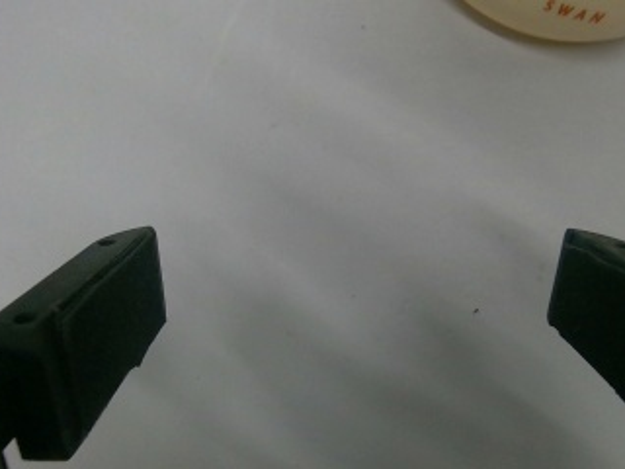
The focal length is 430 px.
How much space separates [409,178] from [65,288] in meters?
0.097

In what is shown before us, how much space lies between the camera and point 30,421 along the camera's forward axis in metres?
0.059

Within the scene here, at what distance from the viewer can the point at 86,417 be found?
0.065 m

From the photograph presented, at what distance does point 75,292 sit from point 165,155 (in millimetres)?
75

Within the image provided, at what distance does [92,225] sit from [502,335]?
122mm

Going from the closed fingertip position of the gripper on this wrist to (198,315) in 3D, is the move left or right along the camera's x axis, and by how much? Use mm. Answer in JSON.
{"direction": "left", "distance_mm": 43}

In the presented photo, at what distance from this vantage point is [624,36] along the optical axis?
13.1 centimetres

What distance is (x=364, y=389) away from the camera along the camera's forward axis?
114 millimetres

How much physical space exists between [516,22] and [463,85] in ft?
0.075

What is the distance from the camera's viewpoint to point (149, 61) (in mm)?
141

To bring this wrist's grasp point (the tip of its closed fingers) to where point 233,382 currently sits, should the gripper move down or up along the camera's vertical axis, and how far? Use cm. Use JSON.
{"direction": "down", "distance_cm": 3.3}

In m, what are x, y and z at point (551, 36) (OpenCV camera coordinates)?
(0.075, -0.062, 0.131)

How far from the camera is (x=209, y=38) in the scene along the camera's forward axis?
0.143 meters

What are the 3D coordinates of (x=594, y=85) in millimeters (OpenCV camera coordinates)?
(95, -50, 139)

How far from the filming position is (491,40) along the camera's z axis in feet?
0.470

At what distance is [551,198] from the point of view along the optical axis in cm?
12.8

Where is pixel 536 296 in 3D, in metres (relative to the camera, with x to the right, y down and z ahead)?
(0.064, 0.018, 0.120)

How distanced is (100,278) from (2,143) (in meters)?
0.093

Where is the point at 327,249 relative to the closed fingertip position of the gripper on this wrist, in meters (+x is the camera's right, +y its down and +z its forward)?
(-0.007, -0.002, 0.012)

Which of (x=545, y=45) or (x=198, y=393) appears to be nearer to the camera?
(x=198, y=393)

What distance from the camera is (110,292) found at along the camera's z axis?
0.239ft

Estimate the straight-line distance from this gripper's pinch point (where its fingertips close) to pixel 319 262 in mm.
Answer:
14

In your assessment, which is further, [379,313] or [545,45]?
[545,45]

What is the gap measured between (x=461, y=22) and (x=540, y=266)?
0.286ft

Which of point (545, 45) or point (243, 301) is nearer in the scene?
point (243, 301)
